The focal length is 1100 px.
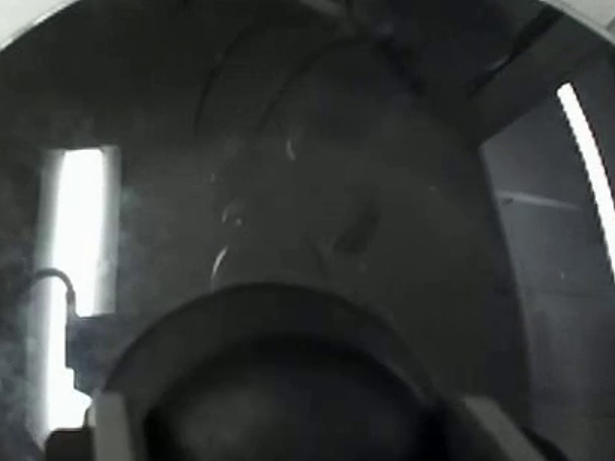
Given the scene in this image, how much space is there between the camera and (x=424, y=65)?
222 mm

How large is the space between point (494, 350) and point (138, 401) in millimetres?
81

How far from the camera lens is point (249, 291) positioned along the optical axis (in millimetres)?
181

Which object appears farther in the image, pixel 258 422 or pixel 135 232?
pixel 135 232

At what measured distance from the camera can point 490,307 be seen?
22.0 cm

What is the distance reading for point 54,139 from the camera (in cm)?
20.8

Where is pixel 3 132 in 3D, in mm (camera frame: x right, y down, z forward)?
(-58, -19, 207)

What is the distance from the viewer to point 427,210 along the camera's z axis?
0.219 meters

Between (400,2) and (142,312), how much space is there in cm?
7.7

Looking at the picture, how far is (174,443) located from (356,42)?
0.094 metres

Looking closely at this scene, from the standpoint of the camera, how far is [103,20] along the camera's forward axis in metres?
0.212

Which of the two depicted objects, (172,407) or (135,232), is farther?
(135,232)

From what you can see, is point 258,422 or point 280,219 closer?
point 258,422

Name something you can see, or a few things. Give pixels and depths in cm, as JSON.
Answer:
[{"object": "lid", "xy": [322, 72], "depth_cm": 21.8}]

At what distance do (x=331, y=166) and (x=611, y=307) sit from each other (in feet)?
0.196

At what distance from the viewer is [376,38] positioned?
221mm

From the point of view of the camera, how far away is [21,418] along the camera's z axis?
202 millimetres

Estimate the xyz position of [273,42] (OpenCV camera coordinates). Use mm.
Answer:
(-7, -36, 217)
